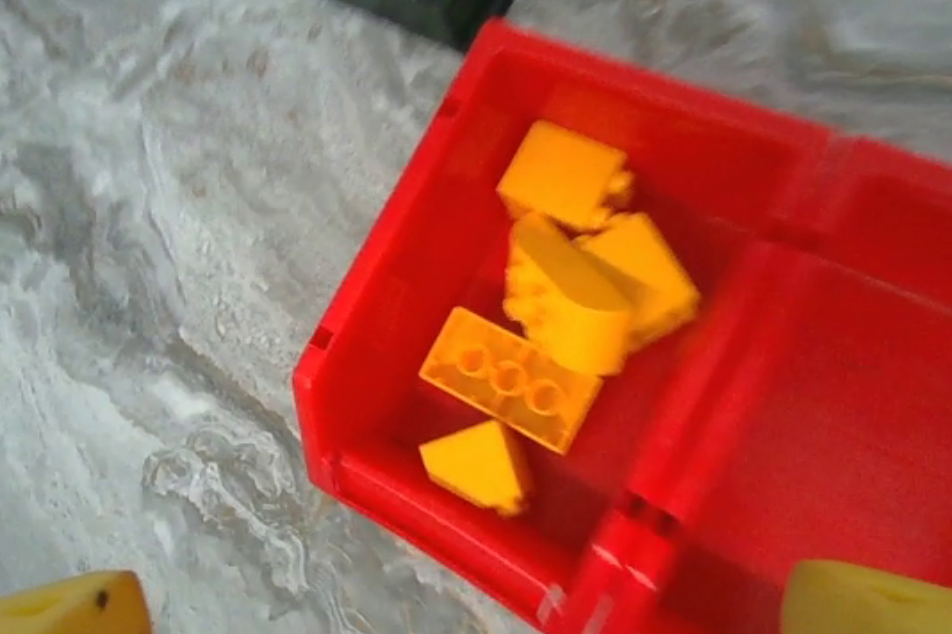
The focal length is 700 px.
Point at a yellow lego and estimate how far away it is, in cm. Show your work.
Position in the image: (482, 364)
Endpoints: (435, 340), (583, 418)
Apparent size = sqrt((583 - 435)**2 + (418 - 340)**2) = 167 px
Actual size ~ 6.5 cm
Distance from the camera = focal length * actual size / apparent size = 700 * 6.5 / 167 = 27.2 cm
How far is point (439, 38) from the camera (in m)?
0.32
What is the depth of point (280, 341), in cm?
32.7
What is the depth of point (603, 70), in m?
0.22
